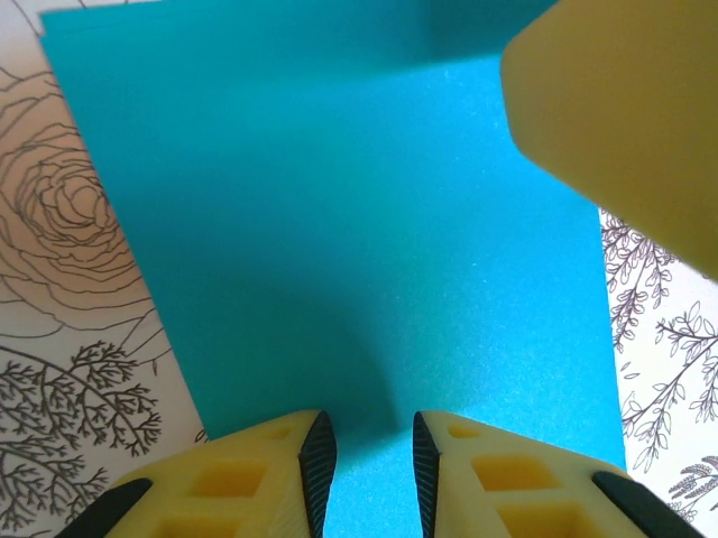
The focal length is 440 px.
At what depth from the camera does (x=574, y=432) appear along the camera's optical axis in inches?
4.64

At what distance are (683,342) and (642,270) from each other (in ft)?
0.10

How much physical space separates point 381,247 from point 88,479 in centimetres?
7.0

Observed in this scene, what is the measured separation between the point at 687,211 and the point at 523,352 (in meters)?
0.07

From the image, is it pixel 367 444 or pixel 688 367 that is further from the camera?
pixel 688 367

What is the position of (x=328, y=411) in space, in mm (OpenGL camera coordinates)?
(-7, -30, -92)

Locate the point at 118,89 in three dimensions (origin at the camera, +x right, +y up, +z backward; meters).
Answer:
(-0.039, 0.029, -0.069)

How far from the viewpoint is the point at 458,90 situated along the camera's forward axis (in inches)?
3.50

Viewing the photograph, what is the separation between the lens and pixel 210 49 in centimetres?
7.3

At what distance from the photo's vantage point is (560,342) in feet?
0.36

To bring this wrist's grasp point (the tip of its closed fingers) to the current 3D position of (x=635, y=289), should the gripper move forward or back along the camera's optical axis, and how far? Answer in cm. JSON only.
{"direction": "forward", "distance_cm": 2.3}

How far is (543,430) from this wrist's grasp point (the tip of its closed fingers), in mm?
50

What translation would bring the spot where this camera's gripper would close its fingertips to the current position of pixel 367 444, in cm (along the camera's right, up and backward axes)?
(-0.1, -0.5, -0.3)

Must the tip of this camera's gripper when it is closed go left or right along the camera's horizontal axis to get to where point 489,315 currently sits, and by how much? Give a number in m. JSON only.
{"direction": "right", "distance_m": 0.028}

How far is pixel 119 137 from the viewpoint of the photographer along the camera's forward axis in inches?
2.79

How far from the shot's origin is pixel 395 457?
100 millimetres

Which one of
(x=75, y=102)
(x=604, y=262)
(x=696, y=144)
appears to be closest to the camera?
(x=696, y=144)

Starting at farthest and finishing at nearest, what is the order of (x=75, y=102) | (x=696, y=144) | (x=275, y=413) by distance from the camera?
(x=275, y=413), (x=75, y=102), (x=696, y=144)

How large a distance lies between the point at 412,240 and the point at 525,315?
0.04 m

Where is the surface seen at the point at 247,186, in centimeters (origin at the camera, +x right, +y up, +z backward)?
(-2.1, 1.5, -7.9)

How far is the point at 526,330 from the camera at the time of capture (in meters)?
0.11

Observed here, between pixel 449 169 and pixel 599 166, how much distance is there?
0.04 m

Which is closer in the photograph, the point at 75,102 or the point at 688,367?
the point at 75,102

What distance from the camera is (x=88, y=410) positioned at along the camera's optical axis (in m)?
0.08

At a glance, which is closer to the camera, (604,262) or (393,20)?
(393,20)

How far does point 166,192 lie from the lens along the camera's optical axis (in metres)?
0.07

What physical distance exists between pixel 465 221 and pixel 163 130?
0.200 feet
